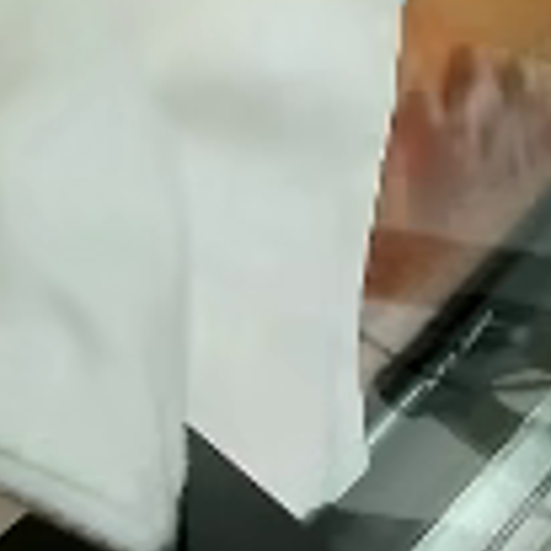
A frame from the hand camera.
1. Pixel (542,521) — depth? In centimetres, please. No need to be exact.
roughly 40 centimetres
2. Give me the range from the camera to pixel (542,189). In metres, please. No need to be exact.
roughly 0.36 metres
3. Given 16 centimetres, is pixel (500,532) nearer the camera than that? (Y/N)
N
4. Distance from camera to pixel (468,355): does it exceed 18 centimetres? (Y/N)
Y
